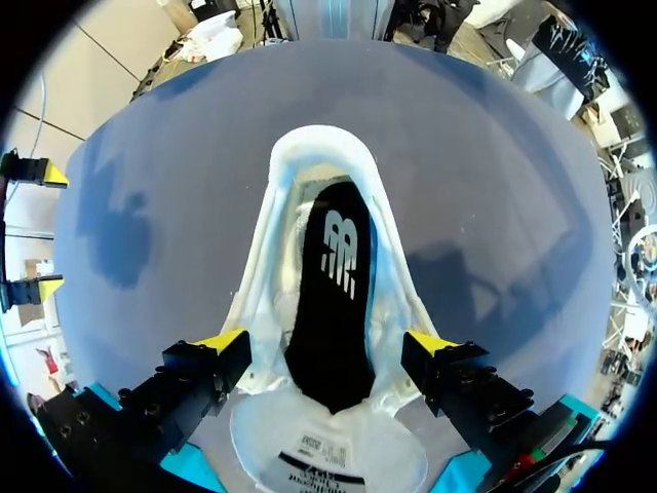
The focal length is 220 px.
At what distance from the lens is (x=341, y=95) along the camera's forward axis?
202 mm

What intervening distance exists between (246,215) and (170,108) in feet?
0.817

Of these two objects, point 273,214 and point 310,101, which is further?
point 310,101

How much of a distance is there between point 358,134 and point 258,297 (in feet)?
0.606

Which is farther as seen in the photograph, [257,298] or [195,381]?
[257,298]

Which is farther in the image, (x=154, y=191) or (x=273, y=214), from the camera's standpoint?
(x=154, y=191)

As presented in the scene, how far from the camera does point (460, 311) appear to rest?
0.188 meters

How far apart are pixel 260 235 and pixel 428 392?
0.376 feet

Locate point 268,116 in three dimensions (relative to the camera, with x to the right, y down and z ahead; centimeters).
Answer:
(-6.6, -15.2, 20.5)

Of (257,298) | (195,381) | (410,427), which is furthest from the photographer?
(410,427)

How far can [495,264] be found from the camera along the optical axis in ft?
0.615

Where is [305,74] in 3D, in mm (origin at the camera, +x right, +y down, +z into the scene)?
(-27, -222, 205)

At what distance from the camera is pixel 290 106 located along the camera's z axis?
20.4cm

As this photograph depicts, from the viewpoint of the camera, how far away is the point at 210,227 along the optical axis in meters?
0.204

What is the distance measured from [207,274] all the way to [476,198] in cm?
29.9

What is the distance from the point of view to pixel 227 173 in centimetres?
20.5

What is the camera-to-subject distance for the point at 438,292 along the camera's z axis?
19.0 cm

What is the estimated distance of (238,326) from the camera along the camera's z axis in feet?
0.336

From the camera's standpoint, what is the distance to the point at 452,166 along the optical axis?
7.61 inches

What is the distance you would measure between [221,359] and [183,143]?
273mm

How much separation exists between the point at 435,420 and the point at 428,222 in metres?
0.242

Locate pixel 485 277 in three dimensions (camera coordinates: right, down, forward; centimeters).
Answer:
(17.0, 2.8, 18.8)

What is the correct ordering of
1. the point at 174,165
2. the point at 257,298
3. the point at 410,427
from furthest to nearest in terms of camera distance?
1. the point at 174,165
2. the point at 410,427
3. the point at 257,298
